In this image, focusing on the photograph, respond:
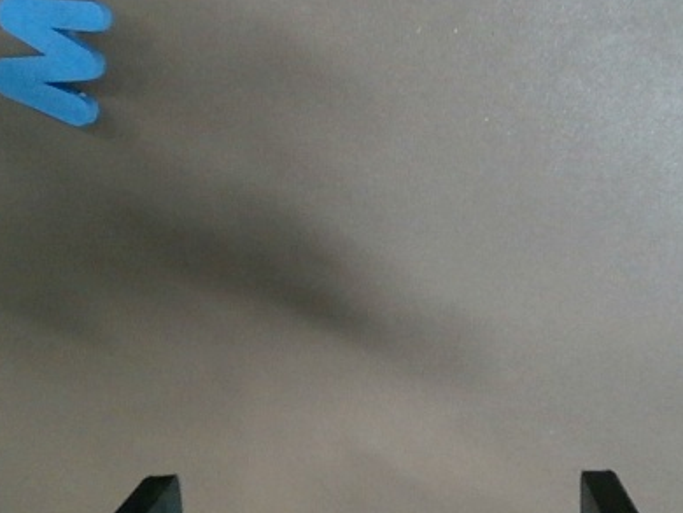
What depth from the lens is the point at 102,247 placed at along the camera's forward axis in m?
0.246

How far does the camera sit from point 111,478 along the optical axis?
0.271 metres

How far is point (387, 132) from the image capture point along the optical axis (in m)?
0.226

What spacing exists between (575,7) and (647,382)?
0.450ft

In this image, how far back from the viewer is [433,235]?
0.234 meters

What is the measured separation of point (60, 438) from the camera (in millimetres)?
268

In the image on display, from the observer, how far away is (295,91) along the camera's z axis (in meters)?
0.225

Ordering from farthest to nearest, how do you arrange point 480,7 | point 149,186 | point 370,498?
point 370,498
point 149,186
point 480,7

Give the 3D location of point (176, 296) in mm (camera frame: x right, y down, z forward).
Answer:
(-57, 14, 249)

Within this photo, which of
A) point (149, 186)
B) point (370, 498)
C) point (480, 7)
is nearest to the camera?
point (480, 7)

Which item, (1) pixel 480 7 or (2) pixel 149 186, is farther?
(2) pixel 149 186

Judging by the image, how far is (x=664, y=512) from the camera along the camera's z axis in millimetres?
255

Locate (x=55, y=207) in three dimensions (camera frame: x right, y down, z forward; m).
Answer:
(-0.097, -0.017, 0.244)

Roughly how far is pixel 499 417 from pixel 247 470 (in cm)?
9.8

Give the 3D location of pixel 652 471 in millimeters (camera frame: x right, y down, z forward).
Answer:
(120, 84, 251)

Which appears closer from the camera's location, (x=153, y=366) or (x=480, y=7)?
(x=480, y=7)

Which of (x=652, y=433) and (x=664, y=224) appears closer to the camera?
(x=664, y=224)

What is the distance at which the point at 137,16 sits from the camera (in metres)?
0.224

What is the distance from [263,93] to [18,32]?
76mm

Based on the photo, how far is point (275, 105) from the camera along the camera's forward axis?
0.227 metres

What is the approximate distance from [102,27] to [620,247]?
186 millimetres

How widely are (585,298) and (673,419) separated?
0.061 metres

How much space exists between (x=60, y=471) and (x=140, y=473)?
30 mm
